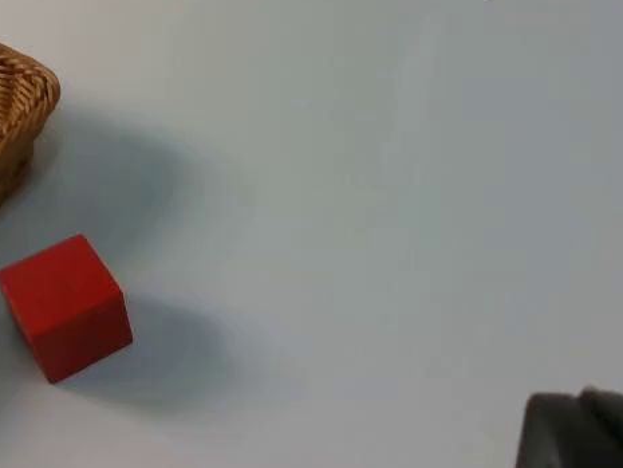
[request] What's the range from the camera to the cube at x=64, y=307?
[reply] 40.6cm.
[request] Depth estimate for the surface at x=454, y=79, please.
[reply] 61.2cm.
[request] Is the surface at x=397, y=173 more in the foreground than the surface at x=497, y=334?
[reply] No.
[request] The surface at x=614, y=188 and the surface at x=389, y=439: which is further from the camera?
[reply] The surface at x=614, y=188.
